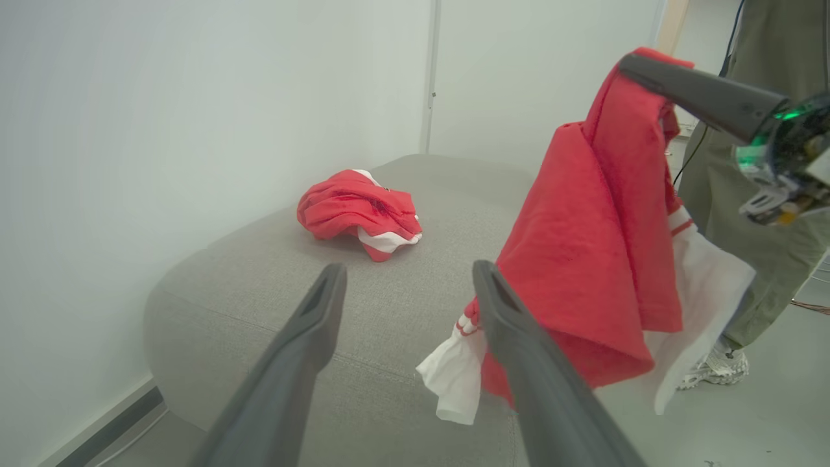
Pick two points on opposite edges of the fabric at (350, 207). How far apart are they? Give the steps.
True span ≈ 17.9 cm
Endpoints: (307, 191), (421, 235)
Span in pixels = √((421 - 307)² + (235 - 191)²) = 122 px
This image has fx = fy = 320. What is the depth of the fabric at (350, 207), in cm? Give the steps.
Distance from the camera = focal length · true span / span in pixels = 320 · 17.9 / 122 = 47.0 cm
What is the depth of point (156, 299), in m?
0.43
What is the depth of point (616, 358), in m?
0.17
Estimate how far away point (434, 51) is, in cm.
146.0
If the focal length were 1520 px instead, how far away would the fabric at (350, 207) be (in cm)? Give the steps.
Distance from the camera = focal length · true span / span in pixels = 1520 · 17.9 / 122 = 223.0 cm
